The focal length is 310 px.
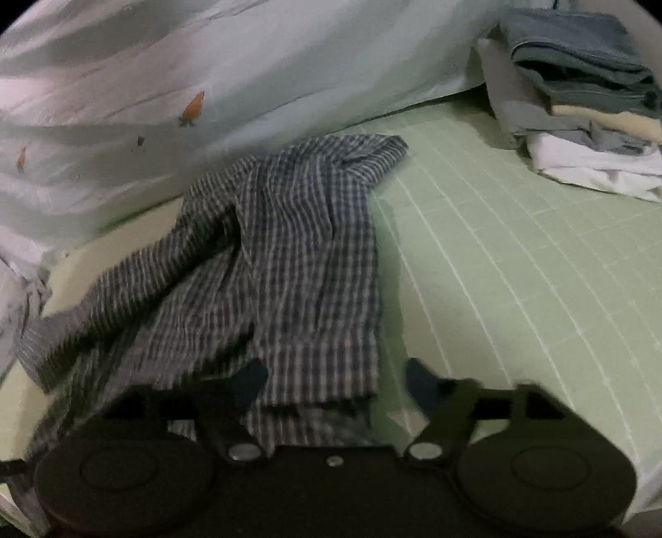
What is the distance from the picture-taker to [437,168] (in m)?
0.385

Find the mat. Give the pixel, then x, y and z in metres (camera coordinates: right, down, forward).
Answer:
[516, 289], at (0.156, 0.001, 0.238)

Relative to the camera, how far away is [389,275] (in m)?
0.283

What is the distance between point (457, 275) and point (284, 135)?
39.0cm

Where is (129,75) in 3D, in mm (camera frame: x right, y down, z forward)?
(-322, -327, 303)

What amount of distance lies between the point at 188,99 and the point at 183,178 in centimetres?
16.2

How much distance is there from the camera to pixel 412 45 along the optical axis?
36.4 centimetres

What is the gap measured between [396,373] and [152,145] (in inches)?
20.17

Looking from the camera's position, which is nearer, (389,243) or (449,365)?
(449,365)

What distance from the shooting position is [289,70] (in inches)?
14.89

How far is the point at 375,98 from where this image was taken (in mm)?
454

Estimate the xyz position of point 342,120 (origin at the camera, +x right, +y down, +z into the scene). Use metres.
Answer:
(0.006, -0.296, 0.485)

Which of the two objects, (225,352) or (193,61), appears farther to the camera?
(193,61)

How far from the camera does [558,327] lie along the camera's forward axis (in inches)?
8.04

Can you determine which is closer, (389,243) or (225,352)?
(225,352)

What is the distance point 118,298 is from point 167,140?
29.7cm

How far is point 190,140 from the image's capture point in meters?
0.434

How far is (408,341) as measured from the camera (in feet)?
0.778
